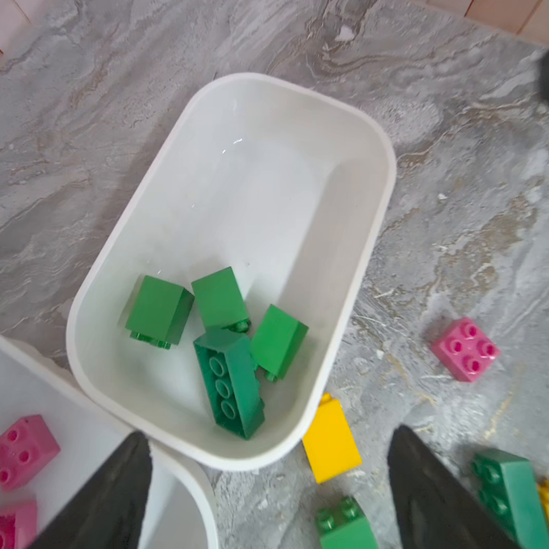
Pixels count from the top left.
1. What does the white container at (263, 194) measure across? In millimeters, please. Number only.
162
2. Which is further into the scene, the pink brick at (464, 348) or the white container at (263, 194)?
white container
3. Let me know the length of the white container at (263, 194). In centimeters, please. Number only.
24.6
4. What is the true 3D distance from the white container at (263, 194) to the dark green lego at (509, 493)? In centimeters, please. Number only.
26.1
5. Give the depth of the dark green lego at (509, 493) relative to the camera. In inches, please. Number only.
8.5
